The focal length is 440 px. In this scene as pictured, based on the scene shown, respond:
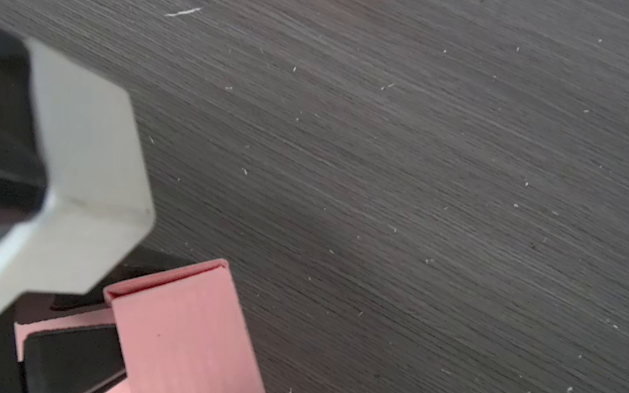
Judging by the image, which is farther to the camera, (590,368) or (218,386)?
(590,368)

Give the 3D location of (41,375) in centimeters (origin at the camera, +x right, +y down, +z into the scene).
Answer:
(-7.4, 4.5, 10.6)

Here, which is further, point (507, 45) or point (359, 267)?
point (507, 45)

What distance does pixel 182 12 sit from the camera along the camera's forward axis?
11.83 inches

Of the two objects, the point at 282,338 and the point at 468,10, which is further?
the point at 468,10

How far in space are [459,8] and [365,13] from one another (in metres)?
0.06

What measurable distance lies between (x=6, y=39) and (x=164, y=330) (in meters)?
0.09

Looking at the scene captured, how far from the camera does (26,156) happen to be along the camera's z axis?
5.8cm

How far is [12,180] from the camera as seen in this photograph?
0.182 feet

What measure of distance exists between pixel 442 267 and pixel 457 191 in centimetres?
4.4

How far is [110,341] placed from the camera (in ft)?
0.41

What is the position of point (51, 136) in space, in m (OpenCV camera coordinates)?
(-0.039, -0.008, 0.064)

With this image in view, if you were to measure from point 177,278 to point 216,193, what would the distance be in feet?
0.40

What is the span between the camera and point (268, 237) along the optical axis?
25.1 centimetres

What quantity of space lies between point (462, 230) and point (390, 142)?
64 millimetres

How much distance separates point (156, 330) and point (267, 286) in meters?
0.11

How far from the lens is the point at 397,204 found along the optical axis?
26.1 cm

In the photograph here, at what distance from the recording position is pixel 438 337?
9.28 inches

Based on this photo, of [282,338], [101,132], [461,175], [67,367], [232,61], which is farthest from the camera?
[232,61]

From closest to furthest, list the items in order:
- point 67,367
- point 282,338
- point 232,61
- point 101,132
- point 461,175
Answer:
point 101,132, point 67,367, point 282,338, point 461,175, point 232,61

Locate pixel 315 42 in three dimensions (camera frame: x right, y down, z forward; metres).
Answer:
(-0.002, -0.088, 0.296)

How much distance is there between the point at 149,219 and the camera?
0.07 meters

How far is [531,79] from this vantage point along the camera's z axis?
293 millimetres
